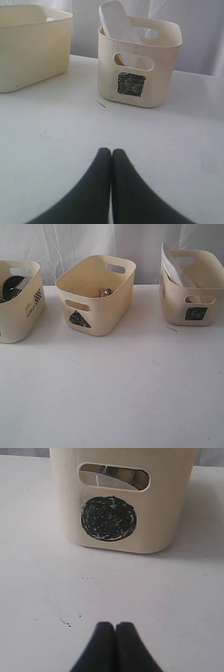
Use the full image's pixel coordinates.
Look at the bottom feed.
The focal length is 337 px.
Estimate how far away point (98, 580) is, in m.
0.39
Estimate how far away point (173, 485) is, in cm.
37.2
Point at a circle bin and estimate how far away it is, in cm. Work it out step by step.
Location: (166, 531)
Opposite edges: (54, 480), (189, 480)
Span in pixels = 189 - 54 = 135 px
Actual span: about 15.5 cm
Distance from the camera = focal length * actual span / span in pixels = 337 * 15.5 / 135 = 38.7 cm
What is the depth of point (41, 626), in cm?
32.9
